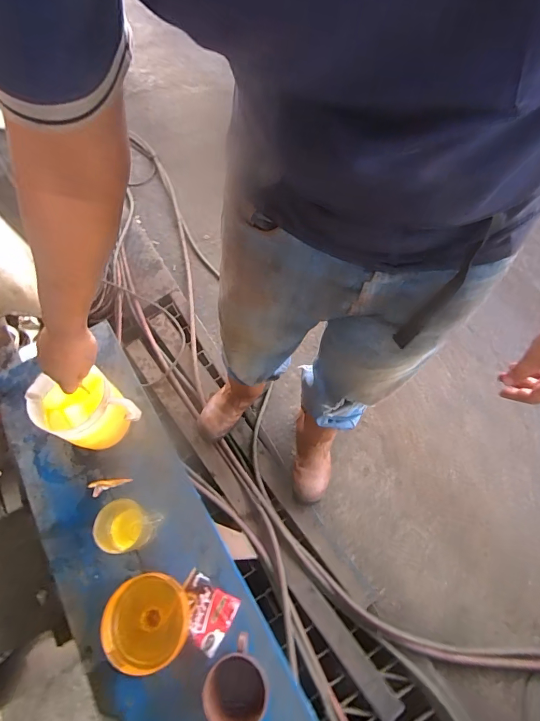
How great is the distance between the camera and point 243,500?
46.35 inches

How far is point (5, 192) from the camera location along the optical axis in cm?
138.0

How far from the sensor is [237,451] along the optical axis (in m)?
1.249

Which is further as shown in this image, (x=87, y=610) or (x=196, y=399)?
(x=196, y=399)

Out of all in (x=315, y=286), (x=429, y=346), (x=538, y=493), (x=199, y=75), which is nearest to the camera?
(x=315, y=286)

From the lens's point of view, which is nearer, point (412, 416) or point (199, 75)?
point (412, 416)

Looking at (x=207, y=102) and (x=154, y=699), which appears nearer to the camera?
(x=154, y=699)

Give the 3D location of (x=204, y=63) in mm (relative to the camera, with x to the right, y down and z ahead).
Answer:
(-352, -1594, 2109)

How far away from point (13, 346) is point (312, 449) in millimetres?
863

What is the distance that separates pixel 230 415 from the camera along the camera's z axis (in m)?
1.205

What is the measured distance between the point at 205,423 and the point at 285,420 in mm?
262

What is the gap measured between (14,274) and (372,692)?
1.674 meters

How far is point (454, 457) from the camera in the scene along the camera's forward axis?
1250 millimetres

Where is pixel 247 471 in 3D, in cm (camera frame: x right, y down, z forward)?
(-7.0, 34.5, 121.7)

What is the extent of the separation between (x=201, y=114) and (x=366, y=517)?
2.077 meters

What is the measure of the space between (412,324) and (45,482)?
2.314ft

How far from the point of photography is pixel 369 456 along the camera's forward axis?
1.247 metres

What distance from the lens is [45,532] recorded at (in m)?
0.699

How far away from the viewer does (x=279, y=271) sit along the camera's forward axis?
54.8 cm

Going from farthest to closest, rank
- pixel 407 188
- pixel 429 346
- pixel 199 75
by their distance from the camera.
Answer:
1. pixel 199 75
2. pixel 429 346
3. pixel 407 188

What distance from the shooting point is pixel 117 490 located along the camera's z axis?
2.337 feet

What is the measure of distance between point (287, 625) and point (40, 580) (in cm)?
63.6

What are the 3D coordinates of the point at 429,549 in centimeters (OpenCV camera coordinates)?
(46.1, 54.4, 113.1)
